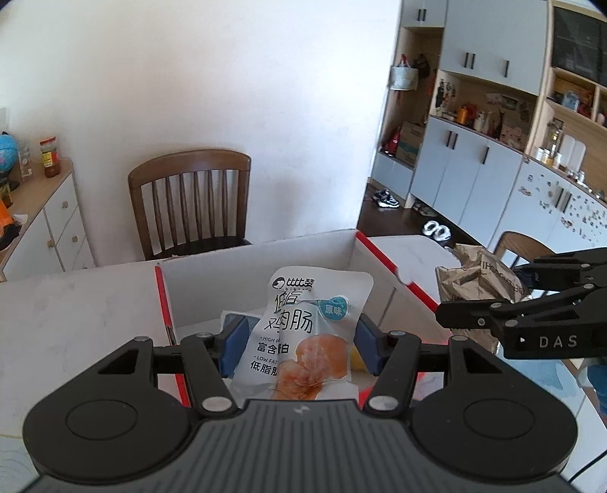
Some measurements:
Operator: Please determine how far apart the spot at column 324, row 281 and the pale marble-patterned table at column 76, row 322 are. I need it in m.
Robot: about 0.388 meters
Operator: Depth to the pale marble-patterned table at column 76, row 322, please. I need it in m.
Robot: about 0.314 meters
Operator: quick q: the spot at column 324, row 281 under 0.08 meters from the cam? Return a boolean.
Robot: false
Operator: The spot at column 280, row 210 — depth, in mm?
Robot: about 1253 millimeters
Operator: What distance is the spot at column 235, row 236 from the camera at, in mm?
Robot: about 1158 millimeters
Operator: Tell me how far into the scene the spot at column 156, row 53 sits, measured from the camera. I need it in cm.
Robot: about 68.1 centimeters
